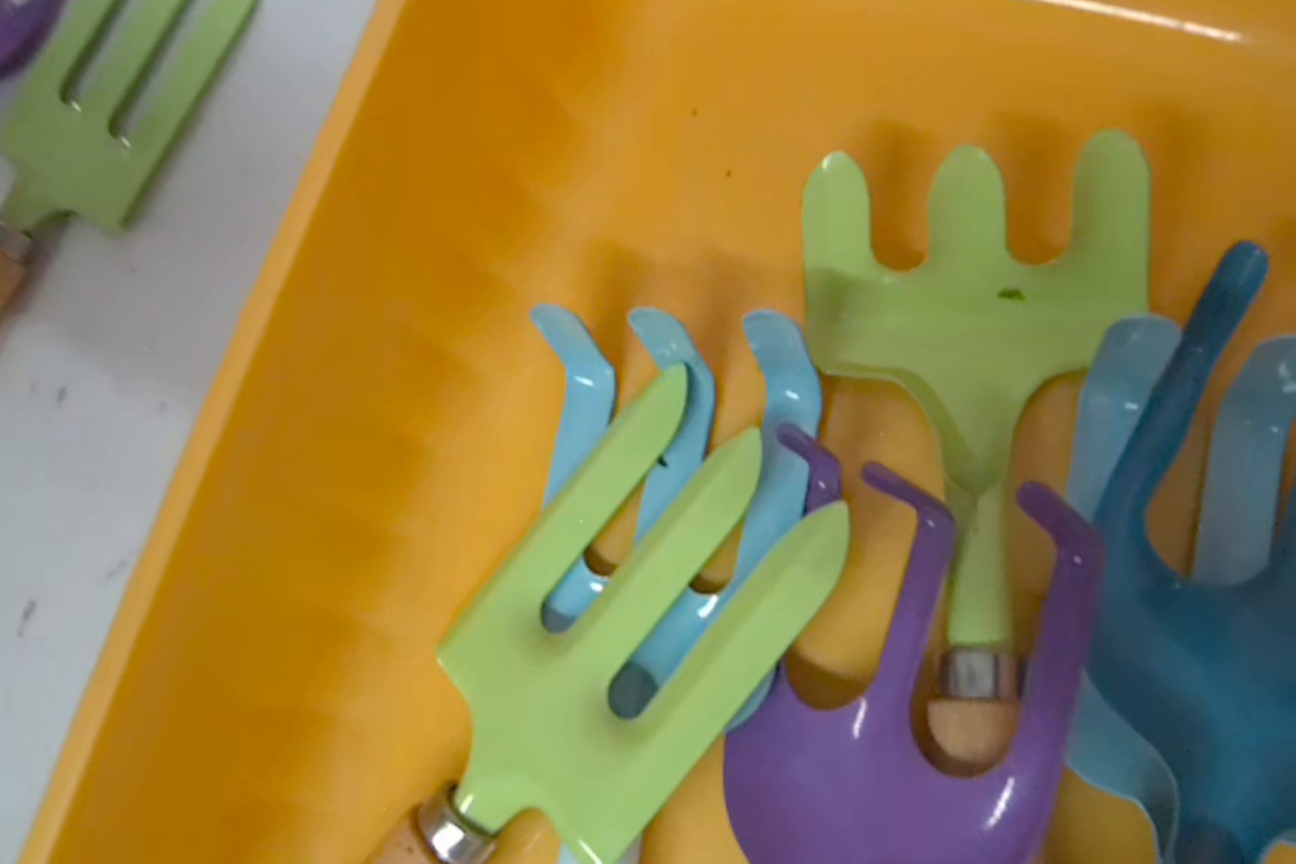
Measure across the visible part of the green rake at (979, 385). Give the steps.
True size ≈ 10.7 cm
Edges: (976, 147), (985, 688)
Apparent size = √((985 − 976)² + (688 − 147)²) = 541 px
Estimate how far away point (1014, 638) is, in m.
0.204
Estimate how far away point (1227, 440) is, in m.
0.206
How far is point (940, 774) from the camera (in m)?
0.192
